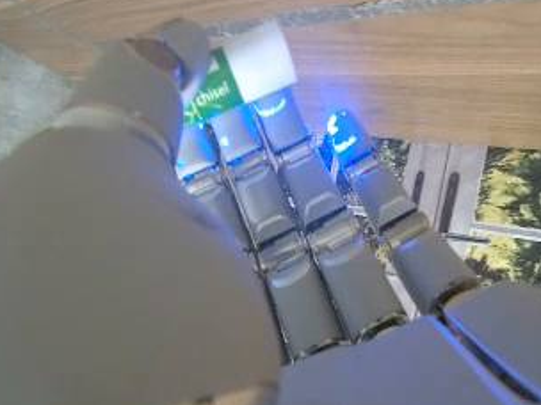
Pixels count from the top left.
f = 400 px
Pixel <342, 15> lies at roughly 33.3 cm from the camera.
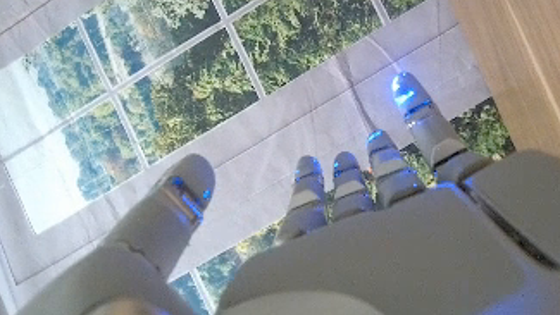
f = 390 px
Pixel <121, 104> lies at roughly 59.4 cm from the camera.
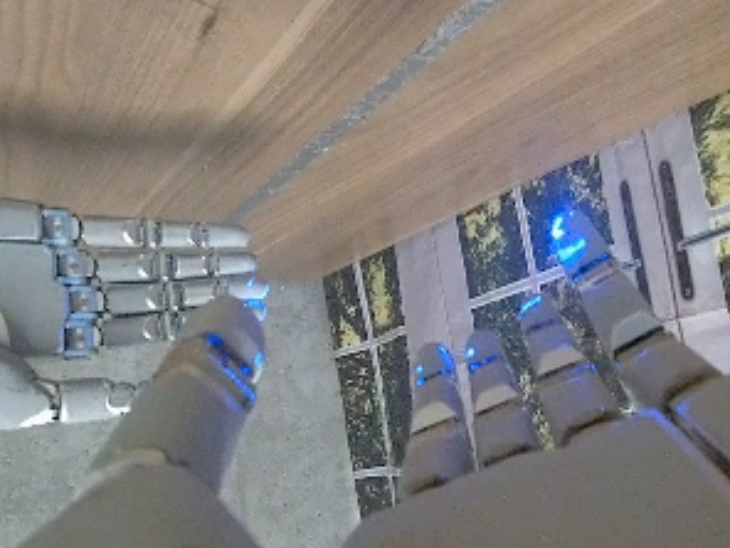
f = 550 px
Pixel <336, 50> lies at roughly 36.8 cm from the camera.
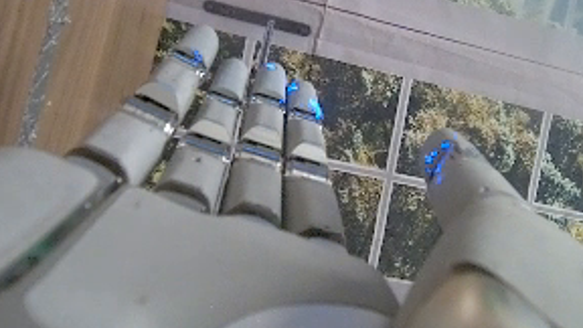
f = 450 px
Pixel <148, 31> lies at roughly 45.4 cm from the camera.
